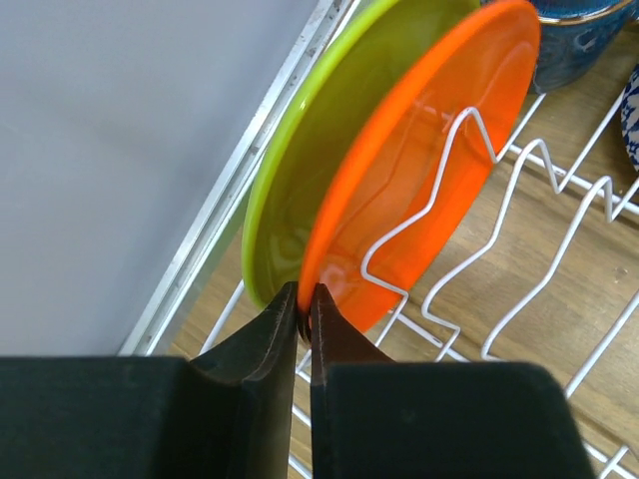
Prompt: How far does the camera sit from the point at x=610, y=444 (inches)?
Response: I'd say 7.9 in.

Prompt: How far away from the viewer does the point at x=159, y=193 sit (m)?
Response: Depth: 0.276 m.

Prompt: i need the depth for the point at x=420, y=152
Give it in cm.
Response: Its depth is about 17.1 cm.

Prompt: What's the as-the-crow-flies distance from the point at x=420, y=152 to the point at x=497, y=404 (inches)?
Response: I get 6.0 in.

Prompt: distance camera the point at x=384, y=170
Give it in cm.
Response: The depth is 15.9 cm.

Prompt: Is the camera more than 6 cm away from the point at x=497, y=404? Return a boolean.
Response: false

